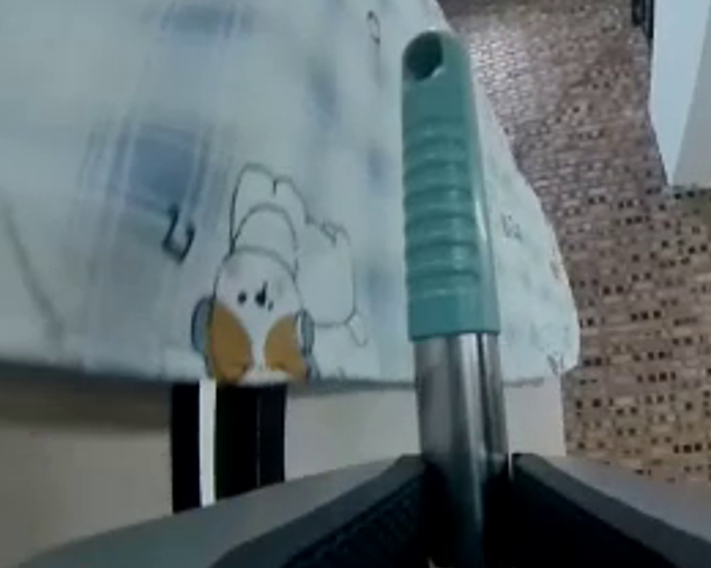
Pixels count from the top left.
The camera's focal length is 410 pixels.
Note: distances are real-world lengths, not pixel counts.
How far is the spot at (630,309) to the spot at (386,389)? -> 238.7 cm
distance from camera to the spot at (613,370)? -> 203.8 cm
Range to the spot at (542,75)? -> 265.8 cm
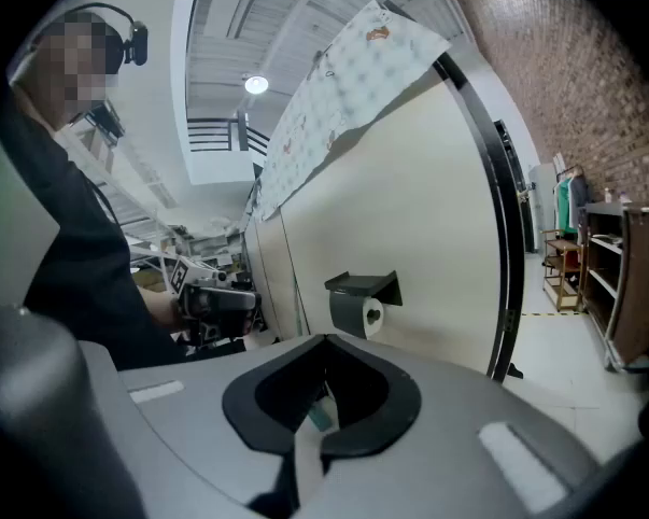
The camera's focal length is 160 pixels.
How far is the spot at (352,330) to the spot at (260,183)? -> 122.5 cm
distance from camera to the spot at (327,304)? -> 68.7 cm
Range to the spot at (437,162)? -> 23.3 cm
